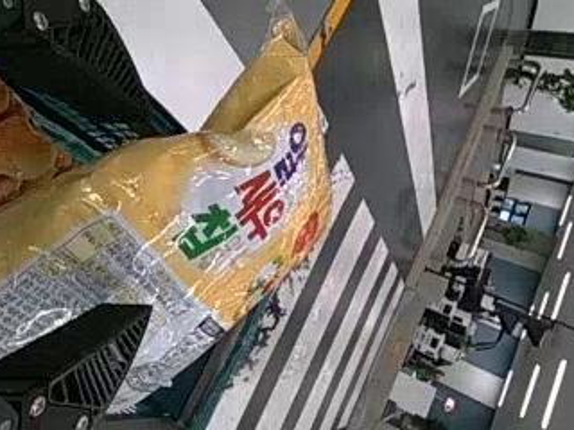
1. the camera and the point at x=429, y=276 less than 10 ft apart?
Nope.
2. What's the camera's distance to the point at x=375, y=97, in feet?
9.1 ft.
3. Depth of the point at x=370, y=201 from the viewer, in feet?
11.1 ft.
4. Taking 10 ft as the threshold, is the point at x=408, y=364 beyond it from the camera?
Yep.
5. Compute the depth of the point at x=549, y=140 in camera coordinates. [feet]
38.5 ft.
